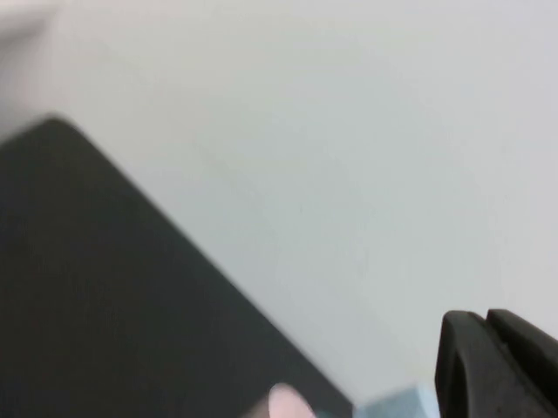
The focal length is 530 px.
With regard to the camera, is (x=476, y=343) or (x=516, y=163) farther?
(x=516, y=163)

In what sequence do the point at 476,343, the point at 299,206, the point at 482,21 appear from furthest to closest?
the point at 299,206 → the point at 482,21 → the point at 476,343

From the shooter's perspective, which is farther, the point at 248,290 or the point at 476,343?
the point at 248,290

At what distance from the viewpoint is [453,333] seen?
112 millimetres

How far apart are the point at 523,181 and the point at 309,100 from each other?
0.271 metres

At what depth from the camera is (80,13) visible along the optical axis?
57.4 cm

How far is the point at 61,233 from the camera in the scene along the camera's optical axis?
47.6 centimetres

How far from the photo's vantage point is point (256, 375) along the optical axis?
0.595 metres

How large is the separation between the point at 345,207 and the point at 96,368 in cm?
35.6

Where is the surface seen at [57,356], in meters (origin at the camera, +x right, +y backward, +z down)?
(-0.163, -0.389, 0.104)

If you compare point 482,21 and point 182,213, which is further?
point 182,213

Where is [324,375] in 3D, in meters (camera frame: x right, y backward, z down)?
(0.061, -0.739, 0.225)

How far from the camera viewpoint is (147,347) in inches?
18.72

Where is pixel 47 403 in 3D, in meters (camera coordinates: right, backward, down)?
(-0.156, -0.358, 0.127)

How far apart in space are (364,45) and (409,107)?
87 millimetres

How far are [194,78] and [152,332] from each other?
0.284 metres

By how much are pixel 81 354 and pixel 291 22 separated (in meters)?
0.388

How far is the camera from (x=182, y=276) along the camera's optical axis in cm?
59.7

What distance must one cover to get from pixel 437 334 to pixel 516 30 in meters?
0.399

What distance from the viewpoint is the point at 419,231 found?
2.189 feet

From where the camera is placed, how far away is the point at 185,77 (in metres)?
0.599

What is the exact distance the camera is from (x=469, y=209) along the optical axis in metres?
0.651

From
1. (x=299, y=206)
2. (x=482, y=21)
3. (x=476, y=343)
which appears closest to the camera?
(x=476, y=343)
